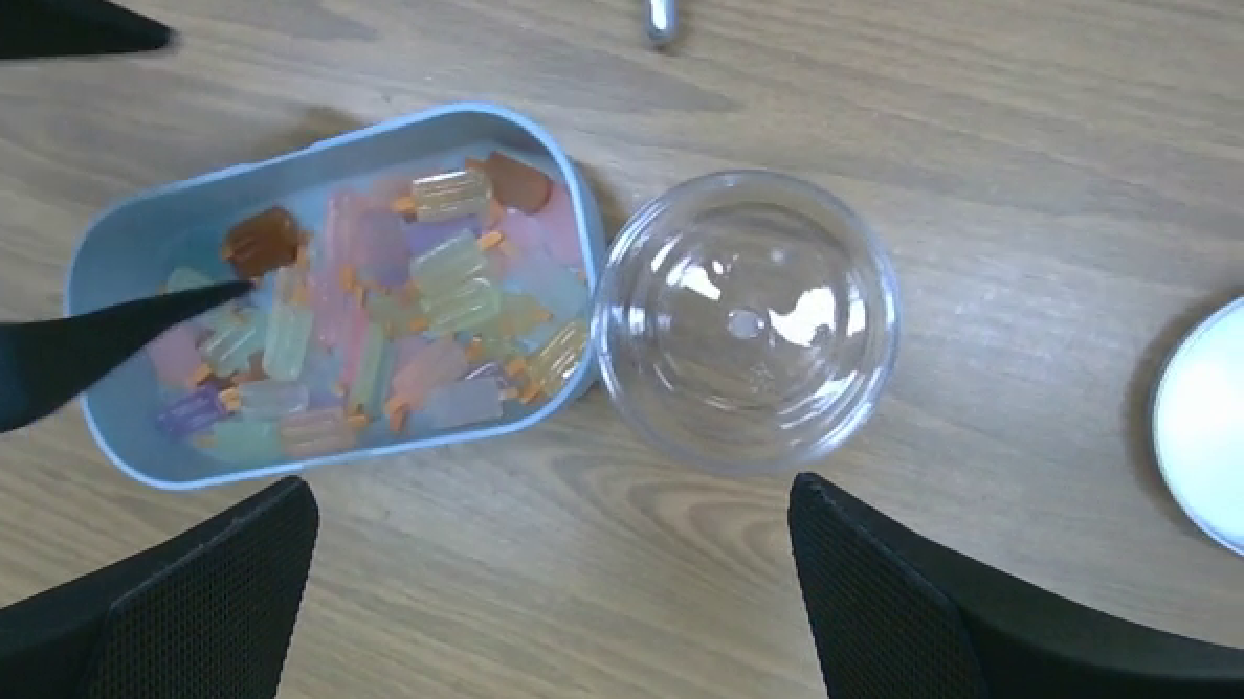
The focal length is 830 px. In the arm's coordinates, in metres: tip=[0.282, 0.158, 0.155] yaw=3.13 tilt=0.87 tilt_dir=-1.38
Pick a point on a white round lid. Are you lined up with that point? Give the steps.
White round lid: at (1198, 396)
Going straight down, the gripper lands at: (651, 435)
Error right in the image ~ 0.166 m
Error up in the image ~ 0.012 m
Image right, in the arm's axes = (cos(yaw), sin(yaw)) = (cos(3.13), sin(3.13)) = (-1.000, 0.012)
Image up, in the arm's axes = (-sin(yaw), cos(yaw)) = (-0.012, -1.000)
Move = error right * image right + error up * image up = 0.166 * (-1.000, 0.012) + 0.012 * (-0.012, -1.000) = (-0.166, -0.010) m
Target = tip + move = (0.282, 0.158) + (-0.166, -0.010) = (0.116, 0.148) m
Distance to move = sqrt((-0.166)**2 + (-0.010)**2) = 0.166 m
Lined up (within 0.02 m)? 0.166 >= 0.02, so no
